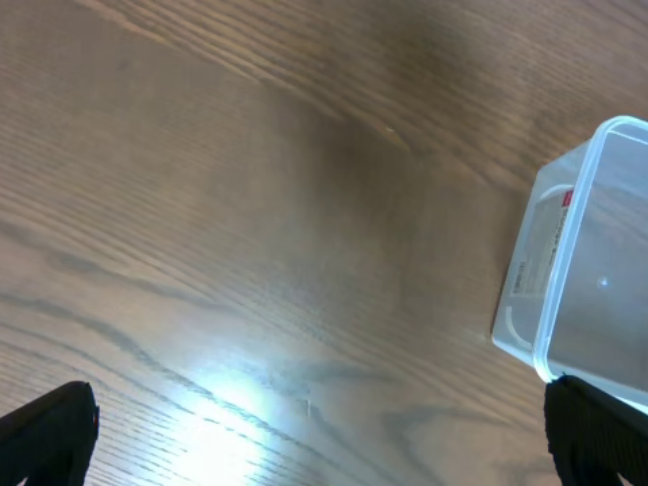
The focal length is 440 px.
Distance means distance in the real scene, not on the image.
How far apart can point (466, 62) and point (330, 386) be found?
304 mm

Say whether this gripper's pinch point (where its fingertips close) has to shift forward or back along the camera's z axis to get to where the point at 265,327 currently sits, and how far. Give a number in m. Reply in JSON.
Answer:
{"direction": "forward", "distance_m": 0.263}

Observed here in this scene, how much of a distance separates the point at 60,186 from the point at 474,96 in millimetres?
357

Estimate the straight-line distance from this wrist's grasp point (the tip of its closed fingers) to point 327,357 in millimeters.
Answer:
270

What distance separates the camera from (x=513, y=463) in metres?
0.361

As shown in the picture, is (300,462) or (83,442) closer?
(83,442)

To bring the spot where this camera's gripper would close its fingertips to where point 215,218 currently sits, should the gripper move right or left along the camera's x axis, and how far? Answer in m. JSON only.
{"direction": "left", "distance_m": 0.090}

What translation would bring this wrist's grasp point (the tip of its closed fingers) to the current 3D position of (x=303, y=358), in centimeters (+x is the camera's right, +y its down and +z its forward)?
(-1.8, 6.0, 26.2)

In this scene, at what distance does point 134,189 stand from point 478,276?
0.969 feet

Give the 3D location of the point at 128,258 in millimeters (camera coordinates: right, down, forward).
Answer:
(-157, 13, 356)

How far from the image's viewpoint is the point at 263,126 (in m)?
0.370

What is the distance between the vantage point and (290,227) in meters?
0.365

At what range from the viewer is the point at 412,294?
36.6cm

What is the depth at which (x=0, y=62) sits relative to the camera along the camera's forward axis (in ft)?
1.186

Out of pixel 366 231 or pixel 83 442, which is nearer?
pixel 83 442

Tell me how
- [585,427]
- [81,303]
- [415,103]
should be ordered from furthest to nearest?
[415,103]
[81,303]
[585,427]

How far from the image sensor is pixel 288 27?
37.8cm

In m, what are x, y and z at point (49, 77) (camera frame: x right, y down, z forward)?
(-0.225, -0.136, 0.363)

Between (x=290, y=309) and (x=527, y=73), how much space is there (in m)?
0.296

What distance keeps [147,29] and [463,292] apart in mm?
347

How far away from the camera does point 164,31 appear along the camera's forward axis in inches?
14.61

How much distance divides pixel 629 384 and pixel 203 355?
0.365 meters

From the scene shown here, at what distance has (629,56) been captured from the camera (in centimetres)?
39.5

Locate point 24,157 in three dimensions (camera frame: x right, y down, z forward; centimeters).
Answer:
(-24.1, -6.9, 35.7)

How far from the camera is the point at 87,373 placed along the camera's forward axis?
348 millimetres

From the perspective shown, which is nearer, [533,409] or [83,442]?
[83,442]

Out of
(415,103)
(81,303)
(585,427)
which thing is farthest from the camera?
(415,103)
